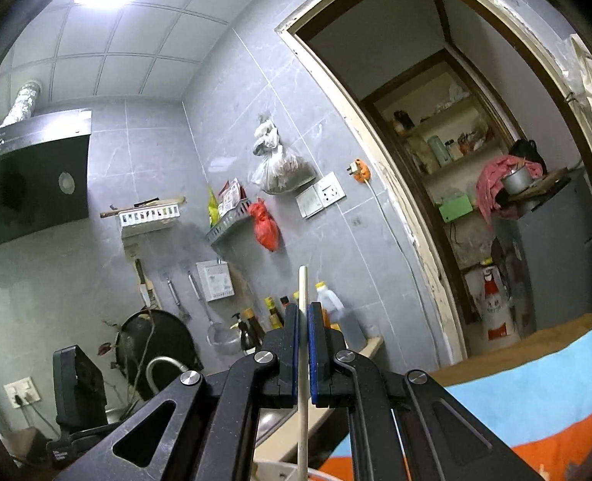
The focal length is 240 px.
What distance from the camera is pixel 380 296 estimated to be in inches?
26.97

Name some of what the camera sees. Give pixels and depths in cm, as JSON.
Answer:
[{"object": "pale wooden chopstick", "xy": [303, 413], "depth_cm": 8.9}]

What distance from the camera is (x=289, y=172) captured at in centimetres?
70.6

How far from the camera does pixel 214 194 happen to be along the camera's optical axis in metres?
1.10

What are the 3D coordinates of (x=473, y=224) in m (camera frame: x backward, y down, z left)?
(-1.447, -0.141, -1.363)

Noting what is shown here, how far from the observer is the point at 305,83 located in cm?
69.1

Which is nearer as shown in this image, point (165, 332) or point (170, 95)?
point (165, 332)

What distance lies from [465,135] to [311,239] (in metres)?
1.61

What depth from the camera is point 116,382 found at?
493 mm

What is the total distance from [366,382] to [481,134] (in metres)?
2.03

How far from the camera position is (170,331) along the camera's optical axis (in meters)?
0.69

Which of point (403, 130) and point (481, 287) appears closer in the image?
point (481, 287)

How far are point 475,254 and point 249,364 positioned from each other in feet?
6.40

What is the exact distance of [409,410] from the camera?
0.05m

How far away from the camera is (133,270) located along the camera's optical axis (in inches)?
28.79

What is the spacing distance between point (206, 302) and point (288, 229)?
45.0 centimetres

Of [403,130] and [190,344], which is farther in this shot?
[403,130]

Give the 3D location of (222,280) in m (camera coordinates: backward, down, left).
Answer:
(-0.917, 0.161, 0.298)
